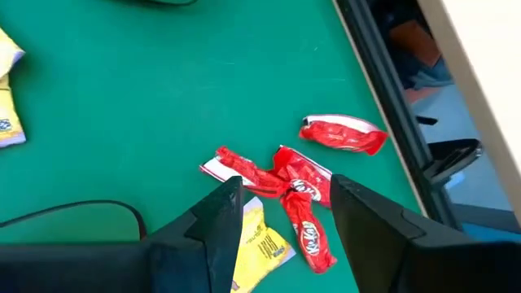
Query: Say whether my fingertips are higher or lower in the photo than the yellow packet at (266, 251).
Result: higher
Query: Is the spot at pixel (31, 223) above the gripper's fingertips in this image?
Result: no
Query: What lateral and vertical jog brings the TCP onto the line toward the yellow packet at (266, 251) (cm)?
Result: left by 0.4 / down by 12.5
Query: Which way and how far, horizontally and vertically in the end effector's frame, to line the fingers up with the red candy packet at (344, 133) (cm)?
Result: right by 7.5 / down by 2.7
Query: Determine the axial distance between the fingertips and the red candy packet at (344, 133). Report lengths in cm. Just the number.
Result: 16.0
